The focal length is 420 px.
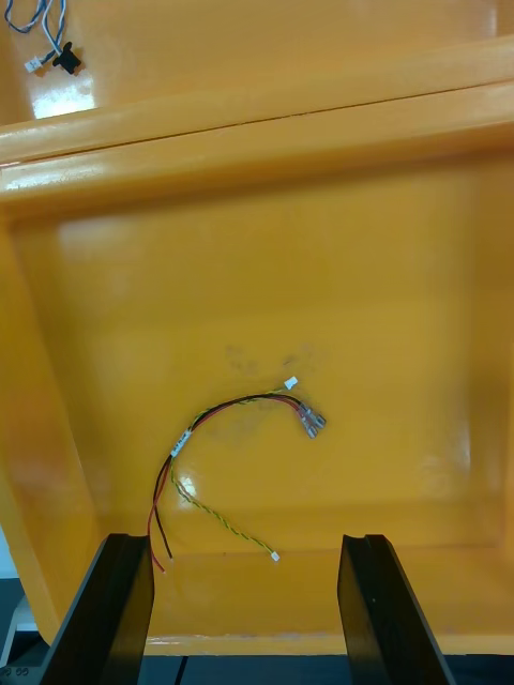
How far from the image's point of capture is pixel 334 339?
26.4cm

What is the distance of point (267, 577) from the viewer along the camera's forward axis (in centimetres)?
30.2

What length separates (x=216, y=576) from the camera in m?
0.308

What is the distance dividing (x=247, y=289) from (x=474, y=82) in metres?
0.148

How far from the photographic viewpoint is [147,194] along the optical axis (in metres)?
0.231

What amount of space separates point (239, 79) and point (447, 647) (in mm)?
347

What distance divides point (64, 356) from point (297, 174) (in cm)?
18.9

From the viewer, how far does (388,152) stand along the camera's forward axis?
0.635 ft

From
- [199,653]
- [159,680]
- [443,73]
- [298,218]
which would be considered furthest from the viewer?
[159,680]

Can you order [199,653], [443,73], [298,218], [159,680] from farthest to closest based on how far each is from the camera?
[159,680] → [199,653] → [298,218] → [443,73]

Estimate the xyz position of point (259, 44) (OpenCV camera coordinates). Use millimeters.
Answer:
(6, -155, 218)

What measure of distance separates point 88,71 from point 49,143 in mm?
77

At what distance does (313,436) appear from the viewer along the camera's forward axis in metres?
0.285

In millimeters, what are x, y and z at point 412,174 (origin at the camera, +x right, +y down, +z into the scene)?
(91, -92, 231)

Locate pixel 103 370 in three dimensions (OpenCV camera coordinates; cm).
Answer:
(-9.7, 1.9, 28.5)

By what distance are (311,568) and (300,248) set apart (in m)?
0.227

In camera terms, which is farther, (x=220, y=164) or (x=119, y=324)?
(x=119, y=324)

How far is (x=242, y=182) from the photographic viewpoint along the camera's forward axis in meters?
0.231

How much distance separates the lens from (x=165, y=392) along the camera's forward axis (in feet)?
0.938

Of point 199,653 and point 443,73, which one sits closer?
point 443,73

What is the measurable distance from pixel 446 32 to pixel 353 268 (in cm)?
12.5

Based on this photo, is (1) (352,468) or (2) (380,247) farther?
(1) (352,468)

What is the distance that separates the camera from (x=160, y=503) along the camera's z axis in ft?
1.036
